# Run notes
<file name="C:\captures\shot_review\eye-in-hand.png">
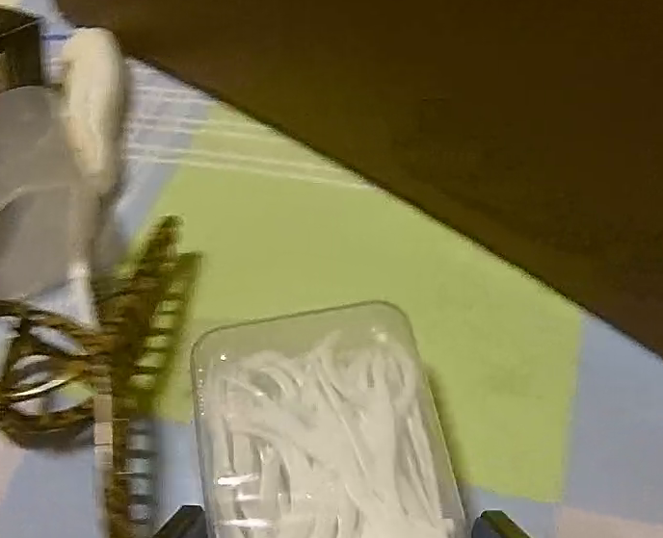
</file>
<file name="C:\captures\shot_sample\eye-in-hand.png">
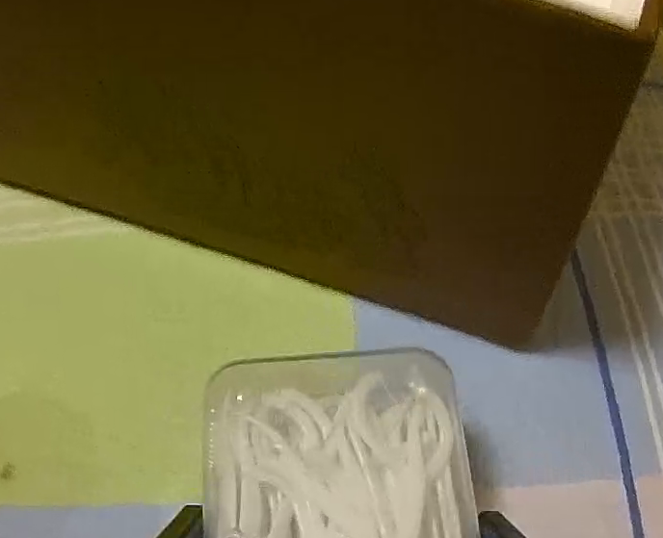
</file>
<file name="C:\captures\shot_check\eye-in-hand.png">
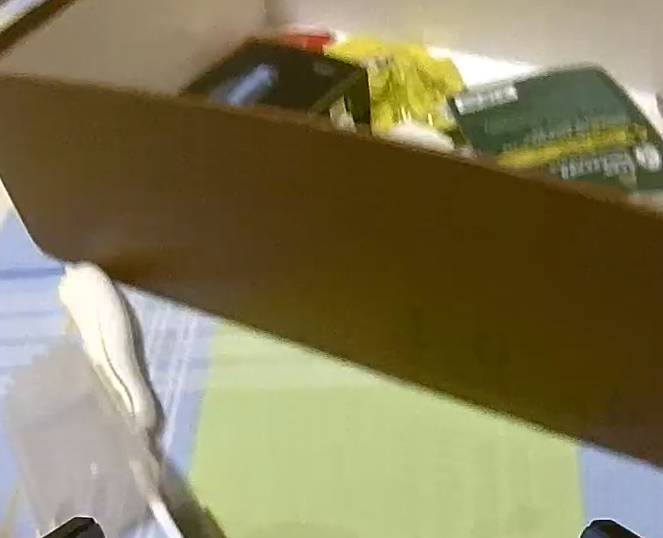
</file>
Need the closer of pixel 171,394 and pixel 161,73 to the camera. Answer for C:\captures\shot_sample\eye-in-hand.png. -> The nearer one is pixel 161,73.
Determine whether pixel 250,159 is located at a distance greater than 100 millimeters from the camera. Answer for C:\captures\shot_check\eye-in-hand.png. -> Yes
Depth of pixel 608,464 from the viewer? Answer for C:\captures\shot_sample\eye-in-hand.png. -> The depth is 190 millimeters.
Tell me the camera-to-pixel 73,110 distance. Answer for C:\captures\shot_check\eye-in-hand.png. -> Pixel 73,110 sits about 257 millimeters away.
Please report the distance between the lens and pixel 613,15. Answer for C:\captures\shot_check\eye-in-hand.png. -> Pixel 613,15 sits about 372 millimeters away.
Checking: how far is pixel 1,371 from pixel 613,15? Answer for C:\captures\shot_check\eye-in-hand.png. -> approx 374 millimeters
